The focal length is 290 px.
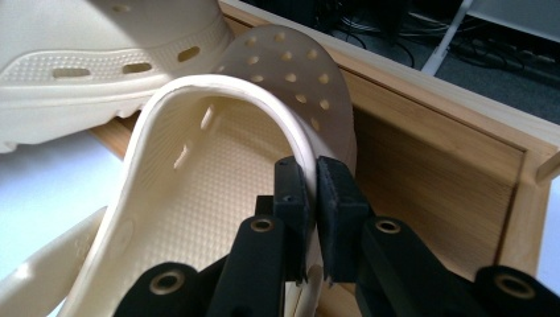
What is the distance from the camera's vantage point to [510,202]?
20.7cm

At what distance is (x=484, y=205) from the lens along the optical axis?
0.671 ft

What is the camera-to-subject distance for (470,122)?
253 millimetres

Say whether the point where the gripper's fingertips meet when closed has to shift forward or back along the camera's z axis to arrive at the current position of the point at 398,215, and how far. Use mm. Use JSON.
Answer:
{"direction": "forward", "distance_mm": 84}

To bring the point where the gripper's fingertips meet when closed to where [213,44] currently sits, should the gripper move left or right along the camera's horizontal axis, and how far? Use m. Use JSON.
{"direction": "left", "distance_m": 0.062}

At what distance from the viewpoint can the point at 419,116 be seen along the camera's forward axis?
0.843 ft

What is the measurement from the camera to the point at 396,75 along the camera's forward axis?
0.974ft

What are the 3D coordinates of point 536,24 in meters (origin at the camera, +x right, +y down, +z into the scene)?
(1.111, -0.581, 1.229)

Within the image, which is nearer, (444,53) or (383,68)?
(383,68)

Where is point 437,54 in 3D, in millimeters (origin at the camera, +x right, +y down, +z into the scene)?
(819, -539, 1466)

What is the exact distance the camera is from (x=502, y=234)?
19.2cm

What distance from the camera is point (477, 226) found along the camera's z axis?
0.194 metres

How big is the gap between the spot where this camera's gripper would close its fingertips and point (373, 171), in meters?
0.125

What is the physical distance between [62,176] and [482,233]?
30.0 cm

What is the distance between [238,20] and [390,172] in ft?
0.851

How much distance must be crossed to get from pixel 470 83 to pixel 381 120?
1479 mm

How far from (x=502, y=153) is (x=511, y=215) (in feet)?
0.196

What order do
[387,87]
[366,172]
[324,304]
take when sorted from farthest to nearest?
[387,87] > [366,172] > [324,304]

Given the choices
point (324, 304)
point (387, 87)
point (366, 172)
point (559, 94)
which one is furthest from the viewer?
point (559, 94)

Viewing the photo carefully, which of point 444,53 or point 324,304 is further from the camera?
point 444,53

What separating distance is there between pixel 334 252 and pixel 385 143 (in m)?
0.178

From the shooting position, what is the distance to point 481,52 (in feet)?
5.073

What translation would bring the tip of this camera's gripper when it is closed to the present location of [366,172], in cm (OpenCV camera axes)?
(5.8, 0.2, 10.7)

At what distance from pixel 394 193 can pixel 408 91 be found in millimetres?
120

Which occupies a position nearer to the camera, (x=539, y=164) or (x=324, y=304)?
(x=324, y=304)

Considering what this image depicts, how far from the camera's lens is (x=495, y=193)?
211 mm

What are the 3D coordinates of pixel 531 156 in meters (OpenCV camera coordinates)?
(0.205, -0.002, 0.231)
